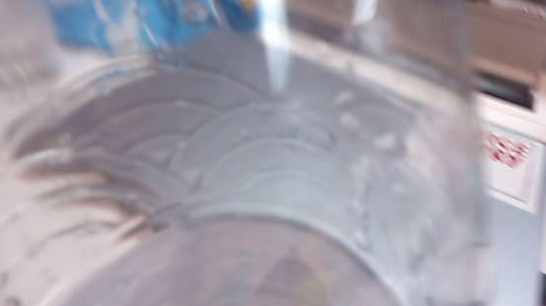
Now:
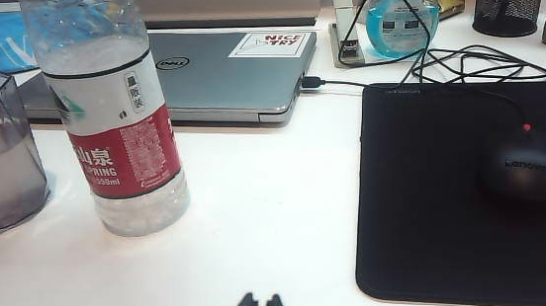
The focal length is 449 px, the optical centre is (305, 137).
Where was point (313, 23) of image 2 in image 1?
[529, 101]
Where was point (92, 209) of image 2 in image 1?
out of view
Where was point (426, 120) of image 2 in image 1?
out of view
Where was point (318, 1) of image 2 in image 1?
[543, 63]
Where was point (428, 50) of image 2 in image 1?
out of view
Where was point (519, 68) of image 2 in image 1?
out of view
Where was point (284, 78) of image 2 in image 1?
[510, 277]
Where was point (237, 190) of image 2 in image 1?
out of view
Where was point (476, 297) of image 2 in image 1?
out of view
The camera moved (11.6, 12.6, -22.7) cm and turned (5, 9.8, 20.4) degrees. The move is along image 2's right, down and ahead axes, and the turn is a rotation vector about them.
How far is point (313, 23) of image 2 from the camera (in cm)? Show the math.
Same point in image 1: (529, 101)
Lens distortion: small
Corrected for the turn = (529, 101) rotated by (-5, -9.8, -20.4) degrees = (422, 83)
Shift in x = 422 - 313 = 109 px
Pixels from centre = 422 - 305 = 117 px
Depth = (focal length * move right - pixels from centre * move ahead) / shift = (449 * 11.6 - 117 * (-22.7)) / 109 = (5208.4 - (-2655.9)) / 109 = 7864.3 / 109 = 72.1 cm
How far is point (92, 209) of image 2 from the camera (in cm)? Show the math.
Same point in image 1: out of view, so can't triangulate
Depth ~ 35.3 cm
